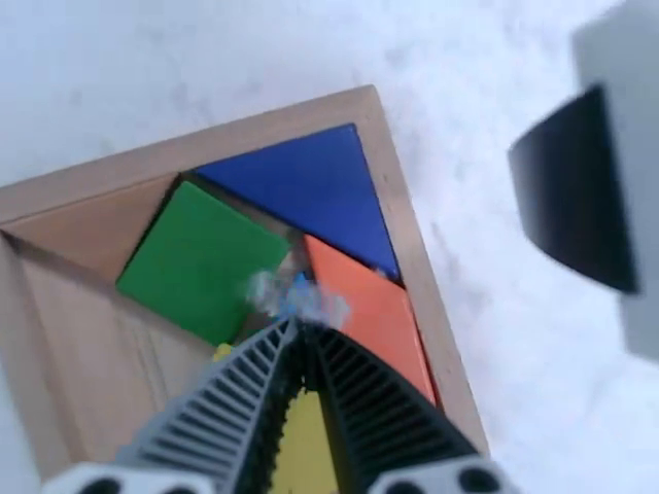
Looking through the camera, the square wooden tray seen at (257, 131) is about 12.3 cm away.
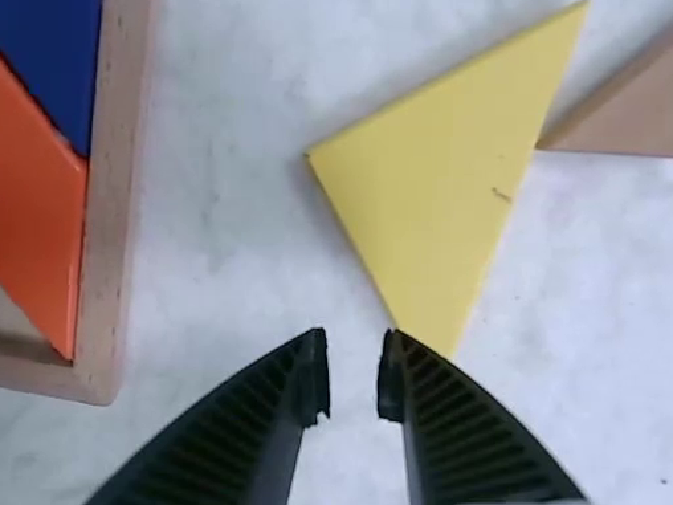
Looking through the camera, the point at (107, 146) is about 13.9 cm away.
